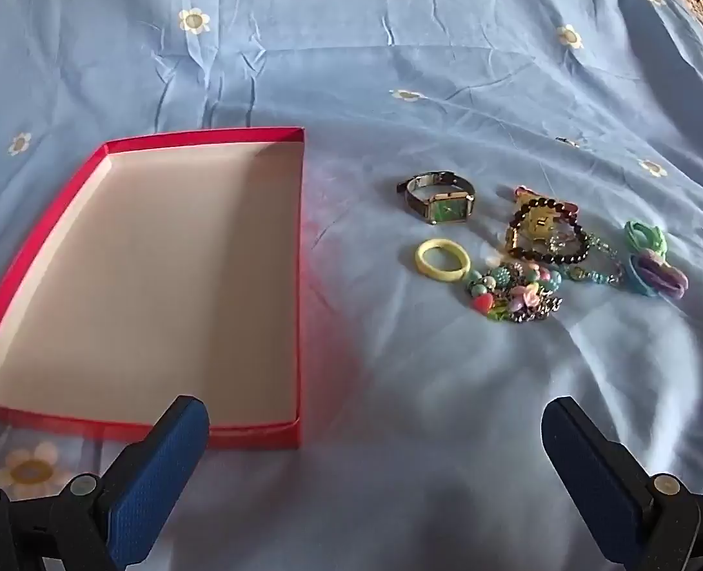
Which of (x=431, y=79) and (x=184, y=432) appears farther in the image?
(x=431, y=79)

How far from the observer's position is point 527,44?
0.498 metres

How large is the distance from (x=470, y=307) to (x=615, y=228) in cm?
16.0

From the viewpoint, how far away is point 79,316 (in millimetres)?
242

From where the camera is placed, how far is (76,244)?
30.1cm

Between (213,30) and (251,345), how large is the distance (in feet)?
1.632

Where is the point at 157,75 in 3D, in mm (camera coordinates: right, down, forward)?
(-281, -297, 461)

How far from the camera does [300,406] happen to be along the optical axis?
0.170m

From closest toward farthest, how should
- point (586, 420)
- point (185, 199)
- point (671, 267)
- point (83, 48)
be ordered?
point (586, 420)
point (671, 267)
point (185, 199)
point (83, 48)

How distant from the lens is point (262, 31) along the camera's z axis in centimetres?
48.6

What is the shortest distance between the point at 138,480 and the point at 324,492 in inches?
4.04

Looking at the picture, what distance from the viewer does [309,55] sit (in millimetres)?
503

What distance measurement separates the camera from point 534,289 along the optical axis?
0.222m

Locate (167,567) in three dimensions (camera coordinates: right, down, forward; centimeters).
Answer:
(-8.3, 12.3, 12.8)

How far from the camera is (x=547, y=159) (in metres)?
0.340

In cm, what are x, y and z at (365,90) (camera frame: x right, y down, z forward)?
(1.6, -26.3, 49.1)

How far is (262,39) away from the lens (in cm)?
48.9

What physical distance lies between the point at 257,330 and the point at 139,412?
0.278ft

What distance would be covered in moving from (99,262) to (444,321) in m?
0.274

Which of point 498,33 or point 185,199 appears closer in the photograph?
point 185,199

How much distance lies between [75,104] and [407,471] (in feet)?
2.111

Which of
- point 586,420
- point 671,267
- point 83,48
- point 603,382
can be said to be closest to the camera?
point 586,420

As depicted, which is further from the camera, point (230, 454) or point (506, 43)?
point (506, 43)
